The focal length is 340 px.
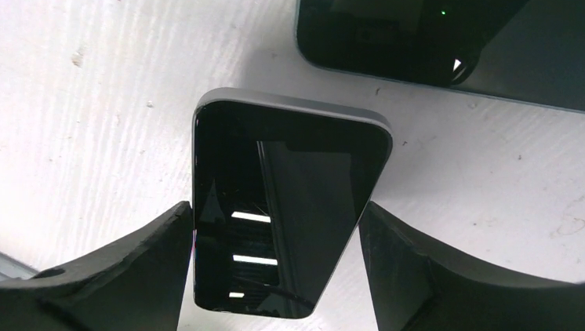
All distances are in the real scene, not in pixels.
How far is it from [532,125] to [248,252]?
13.0cm

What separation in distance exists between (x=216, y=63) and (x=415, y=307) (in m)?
0.113

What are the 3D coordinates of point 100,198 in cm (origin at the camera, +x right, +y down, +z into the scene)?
(-11.3, 1.9, 19.4)

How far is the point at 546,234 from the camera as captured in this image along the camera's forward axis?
0.513 ft

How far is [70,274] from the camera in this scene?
69mm

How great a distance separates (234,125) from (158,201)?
0.093 metres

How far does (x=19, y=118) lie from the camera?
0.171 meters

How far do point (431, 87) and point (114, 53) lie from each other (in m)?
0.130

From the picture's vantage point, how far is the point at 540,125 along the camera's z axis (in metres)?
0.130

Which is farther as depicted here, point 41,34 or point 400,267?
point 41,34

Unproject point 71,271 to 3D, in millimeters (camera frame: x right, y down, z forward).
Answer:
(-48, 23, 71)

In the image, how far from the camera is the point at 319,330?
0.757 feet

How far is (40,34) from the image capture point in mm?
143

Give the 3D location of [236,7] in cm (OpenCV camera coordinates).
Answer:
(-2.1, -5.9, 12.5)

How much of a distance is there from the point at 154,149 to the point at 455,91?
136 millimetres

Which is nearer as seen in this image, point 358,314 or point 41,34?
point 41,34

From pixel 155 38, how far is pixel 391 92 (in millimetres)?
97

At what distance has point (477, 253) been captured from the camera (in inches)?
6.64

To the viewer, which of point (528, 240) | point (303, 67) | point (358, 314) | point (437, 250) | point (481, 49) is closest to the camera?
point (437, 250)

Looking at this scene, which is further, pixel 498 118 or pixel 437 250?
pixel 498 118

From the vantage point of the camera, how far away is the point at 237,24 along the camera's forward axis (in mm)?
128

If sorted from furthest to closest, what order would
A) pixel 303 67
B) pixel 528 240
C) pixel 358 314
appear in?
pixel 358 314 → pixel 528 240 → pixel 303 67

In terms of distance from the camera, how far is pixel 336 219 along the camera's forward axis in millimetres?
151
